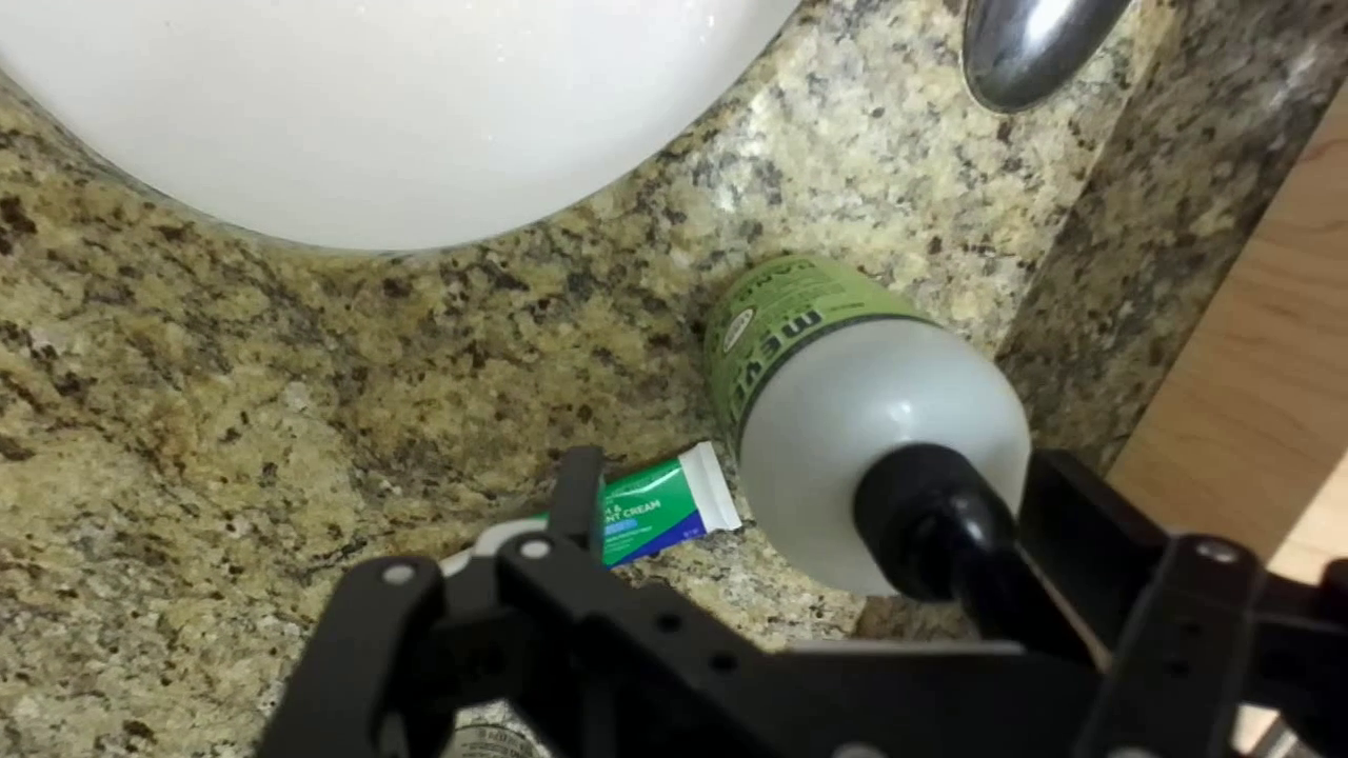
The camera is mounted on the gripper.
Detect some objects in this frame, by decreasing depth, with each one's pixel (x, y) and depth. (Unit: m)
1. green cream tube: [660, 506]; 0.290 m
2. white sink basin: [381, 124]; 0.259 m
3. soap pump bottle: [875, 449]; 0.161 m

